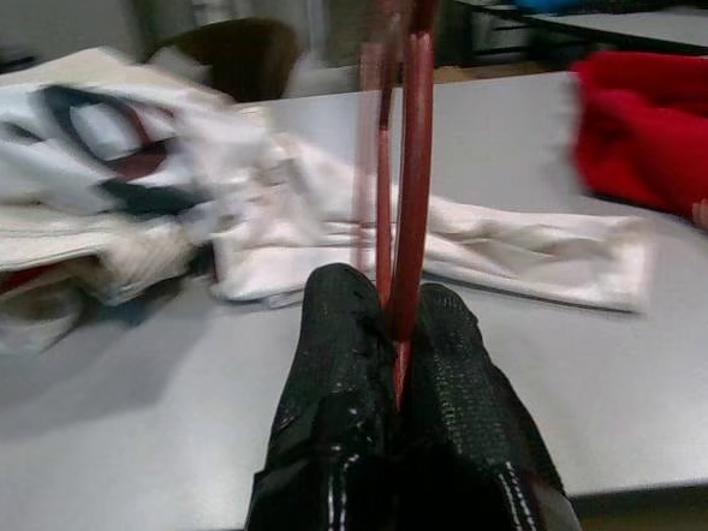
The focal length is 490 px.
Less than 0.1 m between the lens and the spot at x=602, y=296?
No.
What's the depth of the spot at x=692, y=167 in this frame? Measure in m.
Approx. 0.316 m.
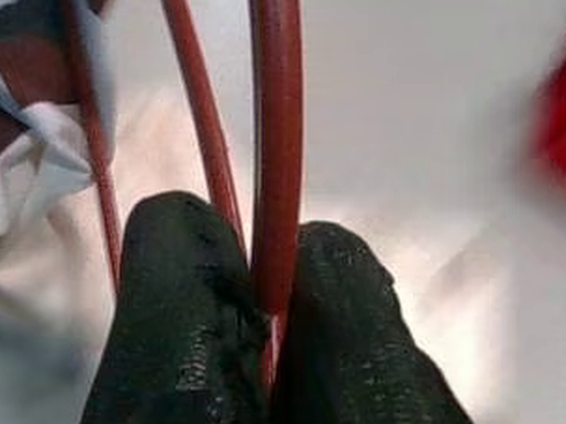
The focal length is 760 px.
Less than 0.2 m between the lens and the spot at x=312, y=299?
Yes.
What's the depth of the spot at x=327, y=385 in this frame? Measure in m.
Approx. 0.067 m.
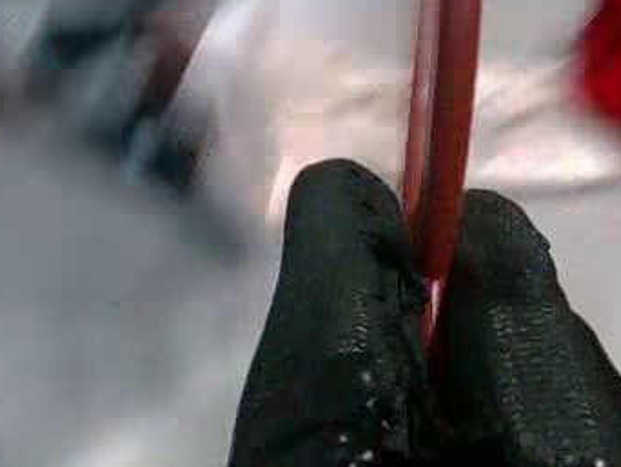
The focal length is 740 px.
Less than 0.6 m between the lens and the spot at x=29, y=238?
Yes.
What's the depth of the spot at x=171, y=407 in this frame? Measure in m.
Approx. 0.210 m.
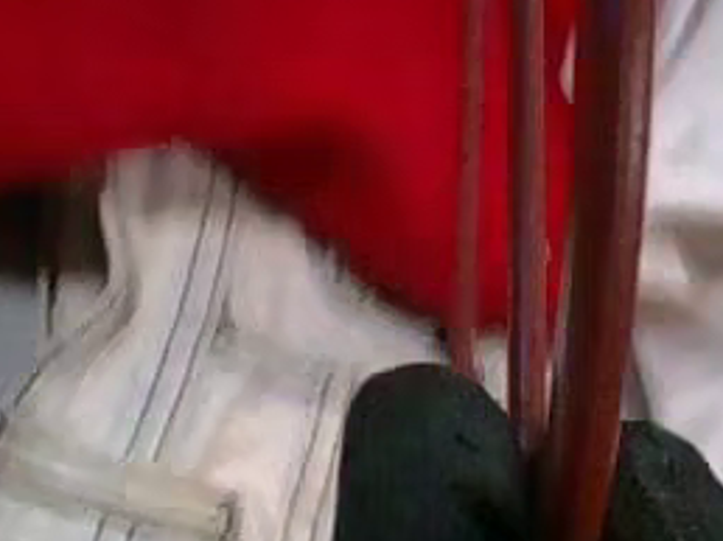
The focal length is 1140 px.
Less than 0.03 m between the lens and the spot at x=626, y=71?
No.
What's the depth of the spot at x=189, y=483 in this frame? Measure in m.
Approx. 0.228 m.
